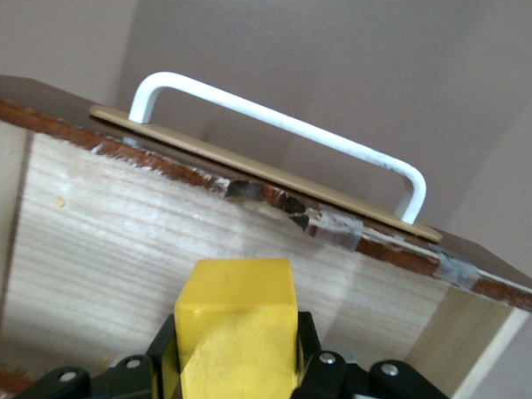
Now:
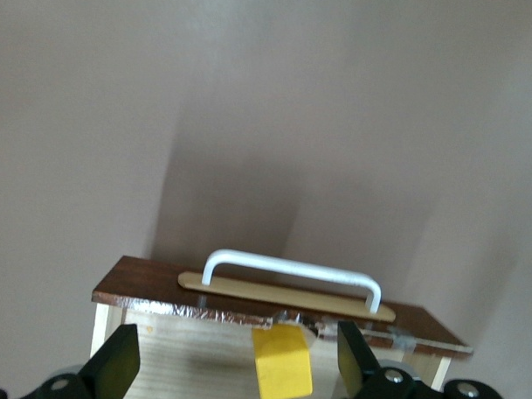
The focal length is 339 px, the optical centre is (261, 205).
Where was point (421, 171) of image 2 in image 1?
[506, 64]
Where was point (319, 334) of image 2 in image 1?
[309, 225]
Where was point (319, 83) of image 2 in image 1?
out of view
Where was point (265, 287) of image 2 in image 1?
[236, 154]
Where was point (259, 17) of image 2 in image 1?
out of view
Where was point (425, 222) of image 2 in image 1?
[494, 145]
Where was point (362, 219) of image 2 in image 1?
[404, 124]
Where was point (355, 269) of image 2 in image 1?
[380, 198]
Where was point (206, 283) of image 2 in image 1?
[136, 119]
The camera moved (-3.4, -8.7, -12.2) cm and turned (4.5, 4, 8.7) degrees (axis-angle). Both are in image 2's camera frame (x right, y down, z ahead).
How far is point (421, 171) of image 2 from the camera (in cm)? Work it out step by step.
Same point in image 1: (506, 64)
Lens distortion: small
With the camera's turn undone = (506, 64) rotated by (-4.5, -4, -8.7) degrees = (445, 69)
Disparity in y = 69 - 171 = -102 px
Pixels from centre = 69 - 205 = -136 px
Depth = (focal length × move down - pixels from centre × move ahead) / disparity = (339 × (-8.7) - (-136) × (-12.2)) / (-102) = (-2949.3 - 1659.2) / (-102) = -4608.5 / (-102) = 45.2 cm
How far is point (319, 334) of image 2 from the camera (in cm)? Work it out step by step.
Same point in image 1: (309, 225)
Lens distortion: small
With the camera's turn undone = (309, 225) rotated by (-4.5, -4, -8.7) degrees = (290, 246)
Disparity in y = 246 - 334 = -88 px
Pixels from centre = 246 - 205 = 41 px
Depth = (focal length × move down - pixels from centre × move ahead) / disparity = (339 × (-8.7) - 41 × (-12.2)) / (-88) = (-2949.3 - (-500.2)) / (-88) = -2449.1 / (-88) = 27.8 cm
